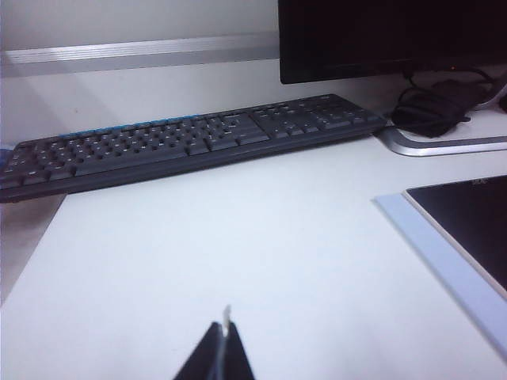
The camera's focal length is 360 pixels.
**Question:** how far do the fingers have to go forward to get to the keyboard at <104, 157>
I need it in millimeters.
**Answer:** 286 mm

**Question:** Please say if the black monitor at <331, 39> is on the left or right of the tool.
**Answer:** right

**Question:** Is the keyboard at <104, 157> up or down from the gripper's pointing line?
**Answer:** down

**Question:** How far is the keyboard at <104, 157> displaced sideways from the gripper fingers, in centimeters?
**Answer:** 15.8 cm left

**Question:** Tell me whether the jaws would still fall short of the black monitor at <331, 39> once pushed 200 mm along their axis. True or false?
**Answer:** true

